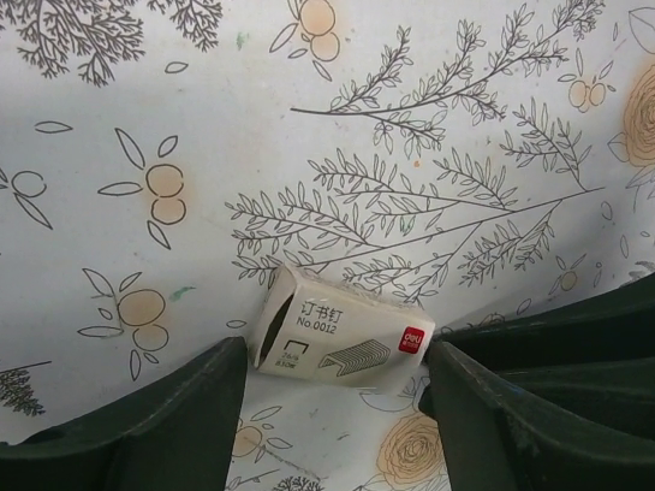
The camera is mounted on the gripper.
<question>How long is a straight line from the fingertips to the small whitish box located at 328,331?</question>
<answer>1.1 centimetres</answer>
